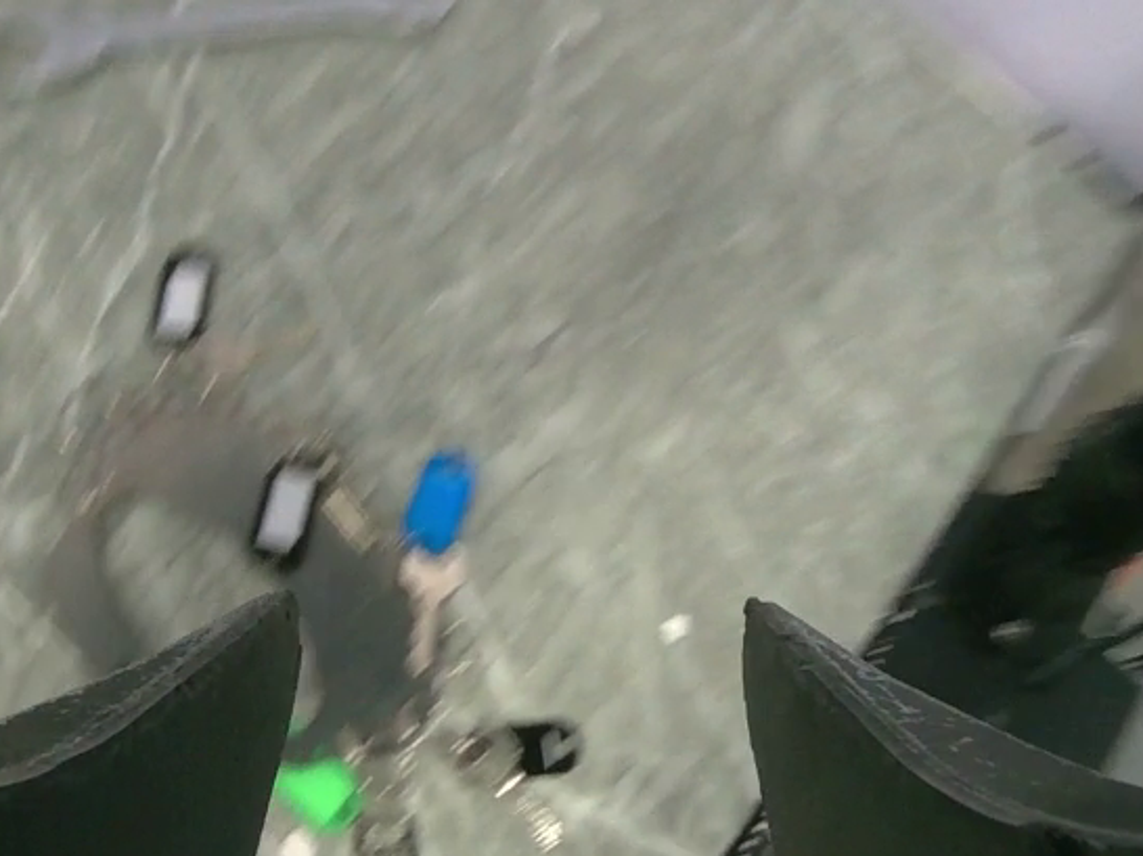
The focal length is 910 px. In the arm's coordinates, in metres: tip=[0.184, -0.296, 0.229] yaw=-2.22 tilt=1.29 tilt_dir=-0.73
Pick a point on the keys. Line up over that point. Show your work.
Keys: pixel (438, 505)
Spot straight below the gripper: (386, 761)
Offset right in the image ≈ 0.012 m
Offset up in the image ≈ 0.103 m
Image right, in the arm's axes = (cos(yaw), sin(yaw)) = (cos(-2.22), sin(-2.22)) = (-0.605, -0.797)
Image up, in the arm's axes = (-sin(yaw), cos(yaw)) = (0.797, -0.605)
Move = offset right · image right + offset up · image up = 0.012 · (-0.605, -0.797) + 0.103 · (0.797, -0.605) = (0.075, -0.072) m
Target = tip + move = (0.184, -0.296) + (0.075, -0.072) = (0.259, -0.368) m
Distance to move = √(0.075² + (-0.072)²) = 0.104 m
Lined up before moving (within 0.02 m)? 0.104 ≥ 0.02, so no
